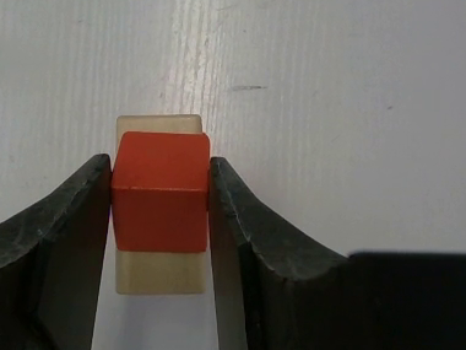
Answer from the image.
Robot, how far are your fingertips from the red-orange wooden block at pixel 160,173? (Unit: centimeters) 0.4
